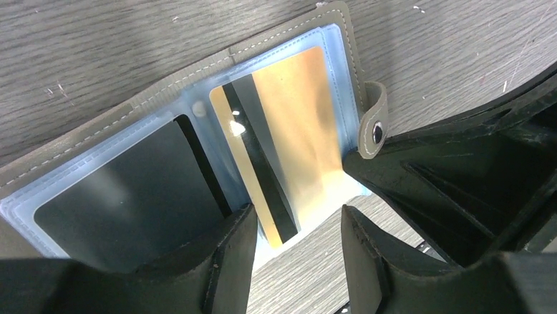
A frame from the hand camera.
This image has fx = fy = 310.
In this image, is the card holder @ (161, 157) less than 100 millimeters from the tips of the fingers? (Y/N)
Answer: Y
